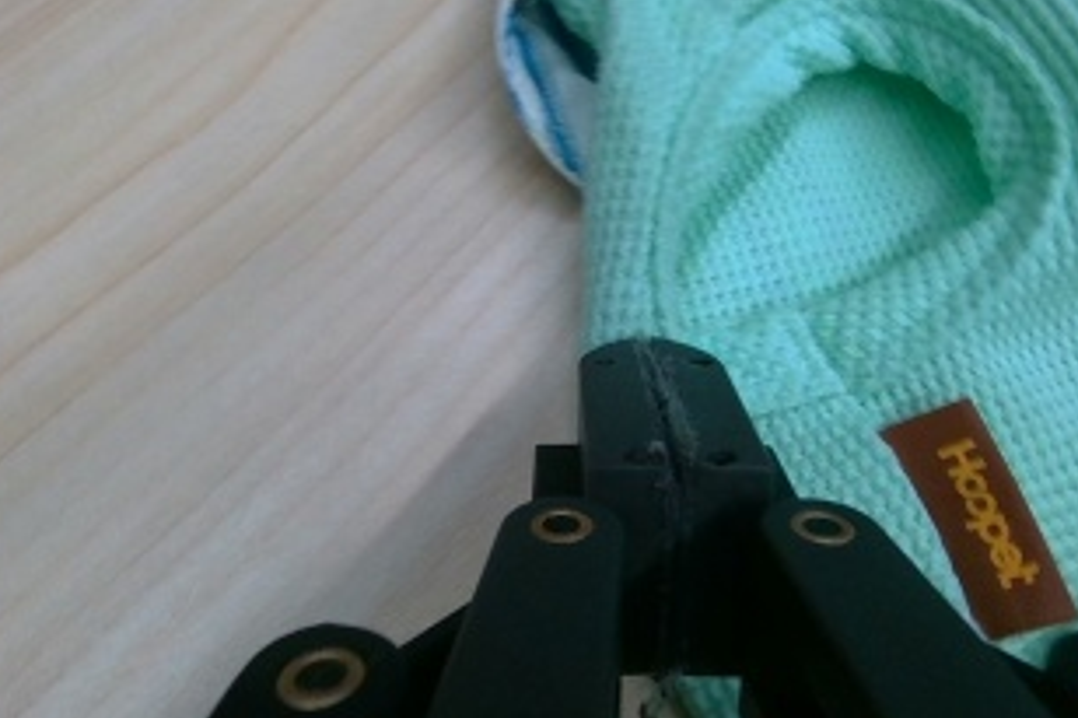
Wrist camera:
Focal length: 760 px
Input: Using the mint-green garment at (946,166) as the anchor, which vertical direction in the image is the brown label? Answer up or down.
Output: Down.
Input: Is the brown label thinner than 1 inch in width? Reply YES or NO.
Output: YES.
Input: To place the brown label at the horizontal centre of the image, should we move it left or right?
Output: Left.
